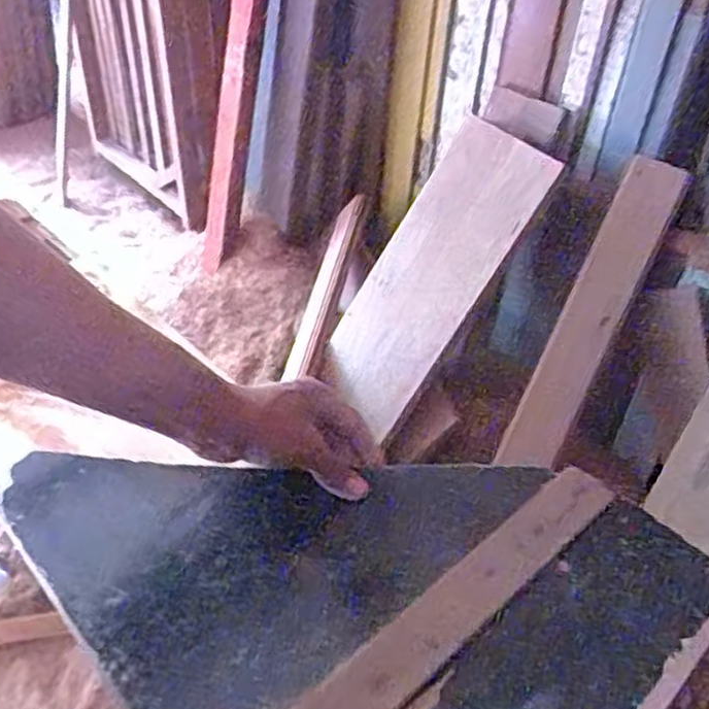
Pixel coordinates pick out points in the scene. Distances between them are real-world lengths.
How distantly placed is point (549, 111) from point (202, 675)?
99.6 cm

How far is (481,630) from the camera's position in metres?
0.486

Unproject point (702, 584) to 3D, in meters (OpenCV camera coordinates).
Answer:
(0.233, 0.154, 0.503)

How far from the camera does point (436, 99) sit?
4.540ft

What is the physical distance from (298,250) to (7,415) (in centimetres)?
102.1

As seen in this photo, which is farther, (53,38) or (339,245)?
(53,38)

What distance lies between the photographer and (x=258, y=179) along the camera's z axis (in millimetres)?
1575

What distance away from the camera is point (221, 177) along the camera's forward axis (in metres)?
1.619

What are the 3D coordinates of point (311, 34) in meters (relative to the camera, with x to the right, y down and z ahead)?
(-0.083, -0.621, 1.439)

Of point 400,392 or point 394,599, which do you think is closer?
point 394,599

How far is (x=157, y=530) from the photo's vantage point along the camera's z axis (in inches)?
21.27

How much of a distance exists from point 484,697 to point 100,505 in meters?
0.298

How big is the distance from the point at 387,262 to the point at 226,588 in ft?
2.731

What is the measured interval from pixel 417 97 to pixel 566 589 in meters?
1.112

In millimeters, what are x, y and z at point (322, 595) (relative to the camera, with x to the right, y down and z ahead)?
(-21, 160, 504)

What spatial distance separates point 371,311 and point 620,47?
22.10 inches

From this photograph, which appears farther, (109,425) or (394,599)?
(109,425)

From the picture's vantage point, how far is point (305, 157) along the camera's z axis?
61.23 inches

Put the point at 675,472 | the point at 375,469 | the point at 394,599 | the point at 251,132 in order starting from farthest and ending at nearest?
the point at 251,132 → the point at 675,472 → the point at 375,469 → the point at 394,599

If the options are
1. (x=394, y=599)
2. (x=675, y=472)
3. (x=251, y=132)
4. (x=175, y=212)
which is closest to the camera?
(x=394, y=599)

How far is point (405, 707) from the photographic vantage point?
1.477 feet

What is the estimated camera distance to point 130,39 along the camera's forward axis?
186.8cm

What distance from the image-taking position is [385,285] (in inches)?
50.14
